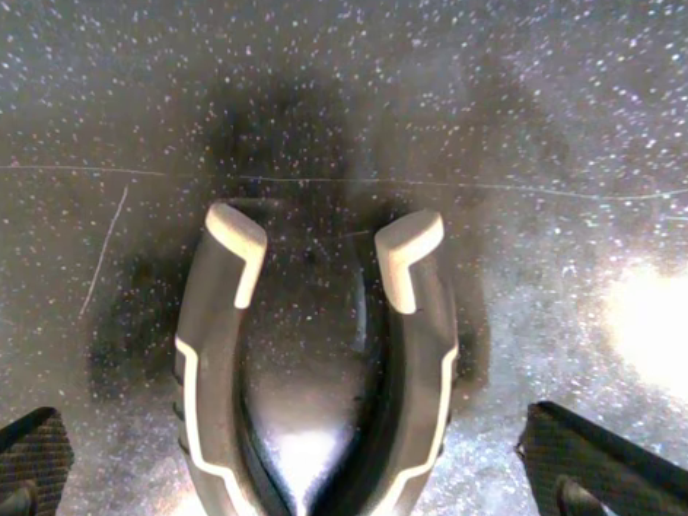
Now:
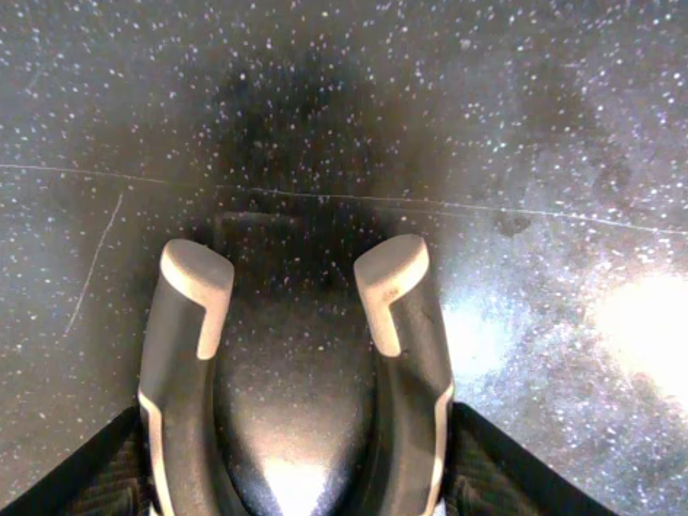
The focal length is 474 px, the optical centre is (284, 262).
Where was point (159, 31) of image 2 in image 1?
[154, 44]
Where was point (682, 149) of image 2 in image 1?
[611, 125]
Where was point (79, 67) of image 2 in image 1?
[86, 78]
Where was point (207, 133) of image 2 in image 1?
[199, 130]
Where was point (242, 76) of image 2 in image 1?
[227, 79]
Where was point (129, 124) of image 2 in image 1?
[130, 125]
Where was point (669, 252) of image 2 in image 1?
[610, 217]
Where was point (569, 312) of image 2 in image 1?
[528, 275]
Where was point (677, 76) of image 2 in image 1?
[600, 62]
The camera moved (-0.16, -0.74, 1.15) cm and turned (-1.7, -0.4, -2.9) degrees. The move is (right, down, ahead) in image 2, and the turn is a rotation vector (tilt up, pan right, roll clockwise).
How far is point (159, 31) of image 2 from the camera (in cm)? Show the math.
Match in image 1: (154, 44)
Lens distortion: small
With the camera's turn undone = (154, 44) rotated by (1.7, 0.4, 2.9) degrees = (167, 21)
Disparity in y = 21 - 31 = -10 px
Pixels from centre = 21 - 262 = -241 px
Depth = (focal length · move down - pixels from centre · move ahead) / disparity = (474 · (-0.74) - (-241) · 1.15) / (-10) = (-350.76 - (-277.15)) / (-10) = -73.61 / (-10) = 7.4 cm
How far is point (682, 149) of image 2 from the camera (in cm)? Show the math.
Match in image 1: (611, 125)
Lens distortion: small
With the camera's turn undone = (611, 125) rotated by (1.7, 0.4, 2.9) degrees = (626, 126)
Disparity in x = 626 - 682 = -56 px
Pixels from centre = 626 - 284 = 342 px
Depth = (focal length · move right - pixels from centre · move ahead) / disparity = (474 · (-0.16) - 342 · 1.15) / (-56) = (-75.84 - 393.3) / (-56) = -469.14 / (-56) = 8.4 cm
